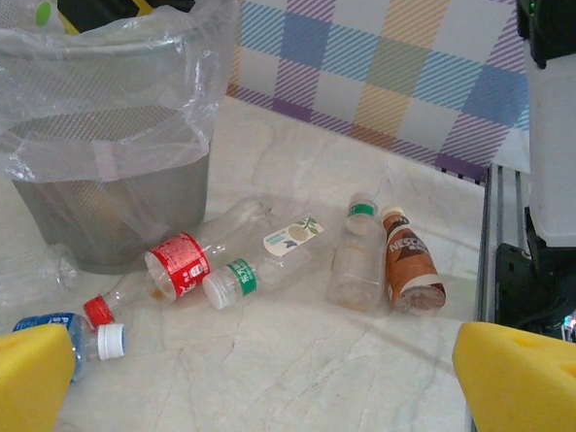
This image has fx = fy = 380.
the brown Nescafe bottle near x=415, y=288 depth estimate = 41.1 centimetres
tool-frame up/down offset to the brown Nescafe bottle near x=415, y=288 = 19.4 centimetres down
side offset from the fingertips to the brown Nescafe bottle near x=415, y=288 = 16.8 centimetres right
